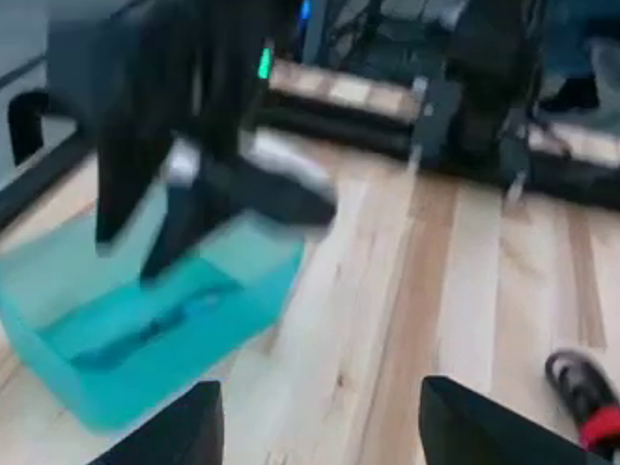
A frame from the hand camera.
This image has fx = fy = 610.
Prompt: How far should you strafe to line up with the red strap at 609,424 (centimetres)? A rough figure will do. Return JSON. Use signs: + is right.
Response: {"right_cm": 21}

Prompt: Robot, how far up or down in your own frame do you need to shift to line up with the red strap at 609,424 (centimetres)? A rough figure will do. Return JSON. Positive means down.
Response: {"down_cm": 15}

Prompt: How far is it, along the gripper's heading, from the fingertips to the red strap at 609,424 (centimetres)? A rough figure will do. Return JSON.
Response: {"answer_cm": 23}

